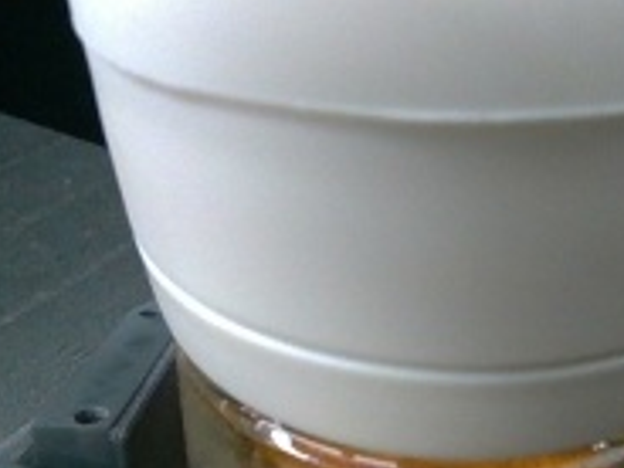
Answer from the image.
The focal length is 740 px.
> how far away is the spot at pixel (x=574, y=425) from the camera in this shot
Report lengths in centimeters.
About 5.6 cm from the camera.
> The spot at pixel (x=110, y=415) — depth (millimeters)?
About 73 mm from the camera.
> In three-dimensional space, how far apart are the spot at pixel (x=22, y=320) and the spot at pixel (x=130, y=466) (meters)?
Around 0.456 m, point to point.
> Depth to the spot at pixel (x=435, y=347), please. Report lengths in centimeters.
Its depth is about 5.3 cm.
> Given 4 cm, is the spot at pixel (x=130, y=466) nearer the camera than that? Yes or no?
no
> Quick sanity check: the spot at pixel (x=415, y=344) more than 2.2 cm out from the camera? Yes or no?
yes
